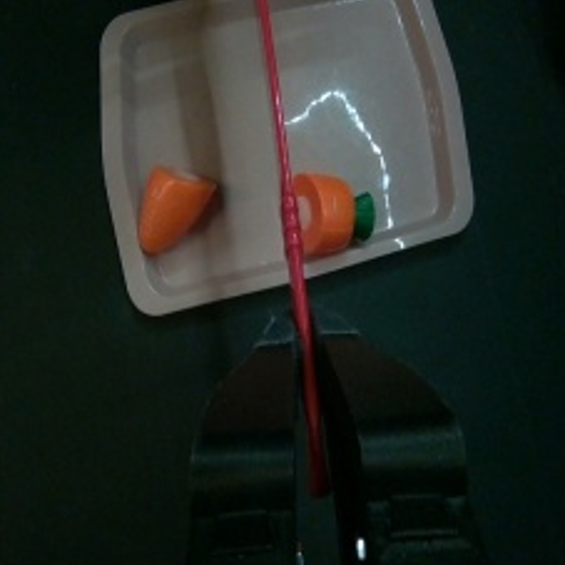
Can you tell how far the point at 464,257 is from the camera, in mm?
I'd estimate 250 mm.

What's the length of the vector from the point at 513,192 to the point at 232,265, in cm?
My estimate is 19.1 cm.

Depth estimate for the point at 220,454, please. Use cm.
Roughly 7.3 cm from the viewpoint.

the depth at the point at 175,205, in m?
0.221 m, roughly.

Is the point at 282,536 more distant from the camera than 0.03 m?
yep

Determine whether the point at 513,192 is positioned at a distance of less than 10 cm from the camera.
nope

